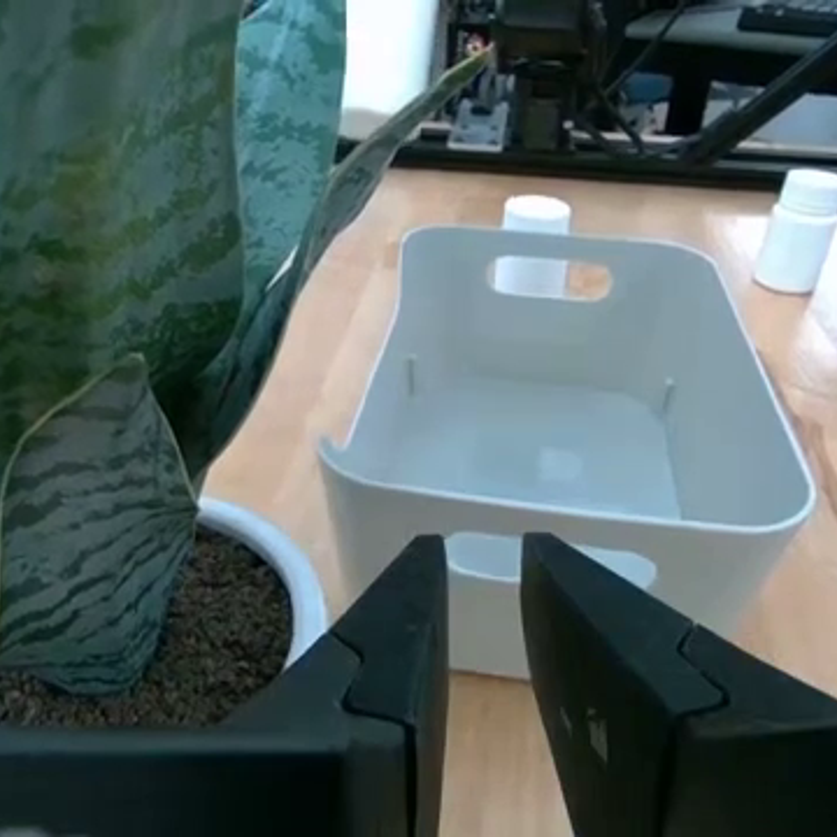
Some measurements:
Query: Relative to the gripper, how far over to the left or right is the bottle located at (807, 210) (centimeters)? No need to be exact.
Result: Right 23 centimeters
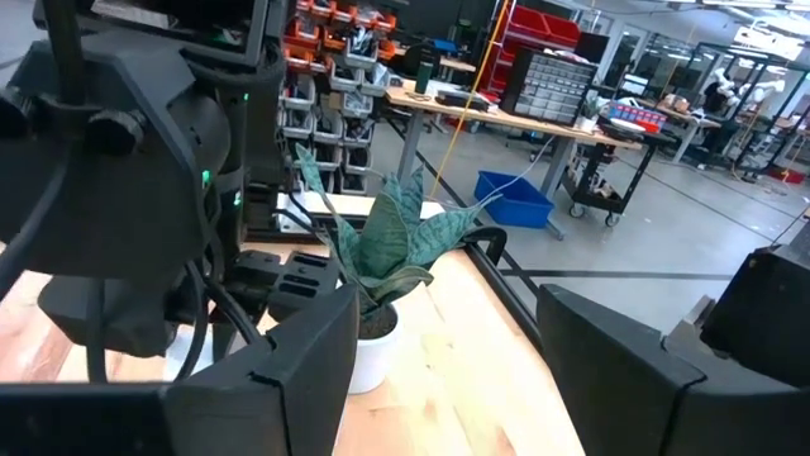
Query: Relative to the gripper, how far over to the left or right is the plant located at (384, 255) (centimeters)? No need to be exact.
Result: Left 3 centimeters
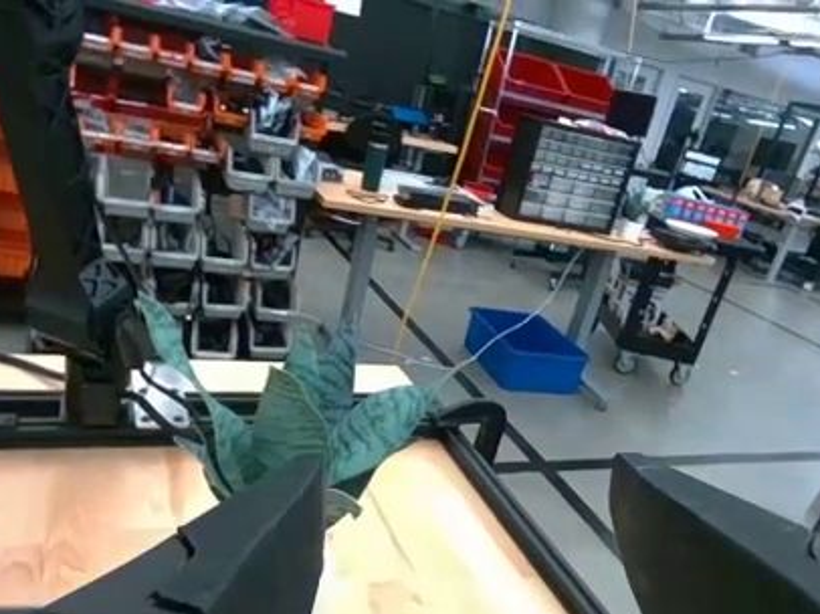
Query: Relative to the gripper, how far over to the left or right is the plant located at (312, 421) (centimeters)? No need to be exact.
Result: Left 6 centimeters
